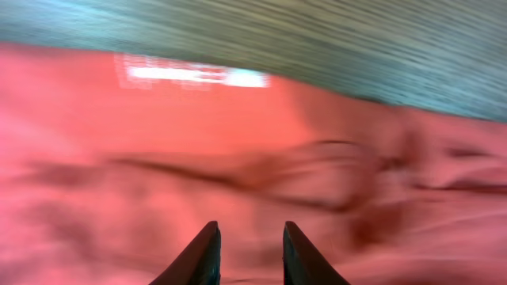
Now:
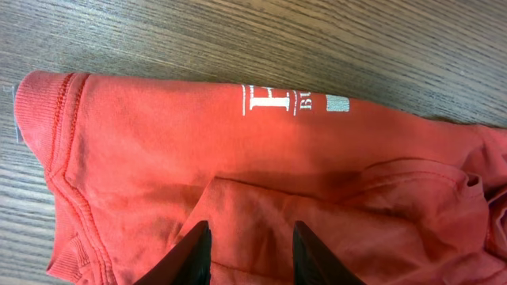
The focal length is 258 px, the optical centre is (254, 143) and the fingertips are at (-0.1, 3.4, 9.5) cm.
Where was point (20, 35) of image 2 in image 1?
out of view
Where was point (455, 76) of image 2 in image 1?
[441, 51]
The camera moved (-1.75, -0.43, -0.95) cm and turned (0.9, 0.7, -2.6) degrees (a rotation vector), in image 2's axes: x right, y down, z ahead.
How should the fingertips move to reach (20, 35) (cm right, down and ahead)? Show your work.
Same point in image 1: out of view, so can't triangulate
Estimated depth ~ 13.1 cm
Right of the camera = (x - centre x) * depth / focal length = (20 - 254) * 13.1 / 258 = -11.9 cm
Down from the camera = (y - centre y) * depth / focal length = (35 - 143) * 13.1 / 258 = -5.5 cm
From the fingertips = (right, down, depth) - fingertips = (-11.9, -5.5, 13.1) - (-0.1, 3.4, 9.5) = (-11.8, -8.9, 3.6) cm
Would closing now pinch that exact spot? no
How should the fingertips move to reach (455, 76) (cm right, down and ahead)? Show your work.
Same point in image 1: (441, 51)
Lens distortion: small
Without the rotation = (441, 51) rotated by (-0.9, -0.7, 2.6) degrees = (439, 65)
Shift in x = 439 - 455 = -16 px
Pixels from centre = 439 - 254 = 185 px
Depth = (focal length * move right - pixels from centre * move ahead) / shift = (258 * (-1.75) - 185 * (-0.95)) / (-16) = (-451.5 - (-175.75)) / (-16) = -275.75 / (-16) = 17.2 cm
Right of the camera ~ 13.6 cm
Down from the camera ~ -4.5 cm
From the fingertips = (right, down, depth) - fingertips = (13.6, -4.5, 17.2) - (-0.1, 3.4, 9.5) = (13.7, -7.9, 7.7) cm
Would closing now pinch that exact spot? no
